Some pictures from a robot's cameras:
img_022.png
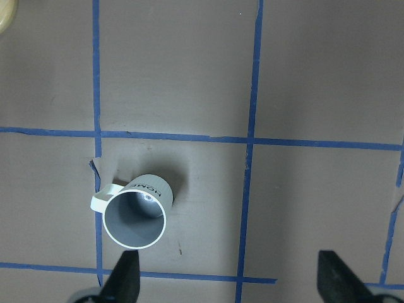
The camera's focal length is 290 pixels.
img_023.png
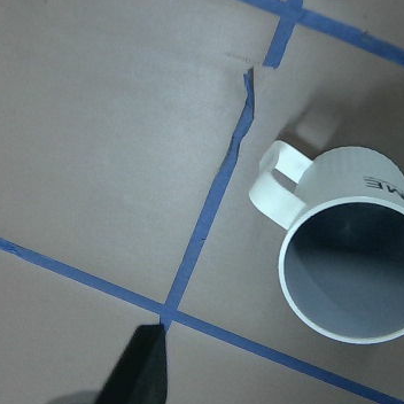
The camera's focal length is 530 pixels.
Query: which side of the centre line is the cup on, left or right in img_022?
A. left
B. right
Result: A.
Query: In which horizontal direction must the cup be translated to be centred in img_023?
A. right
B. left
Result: B.
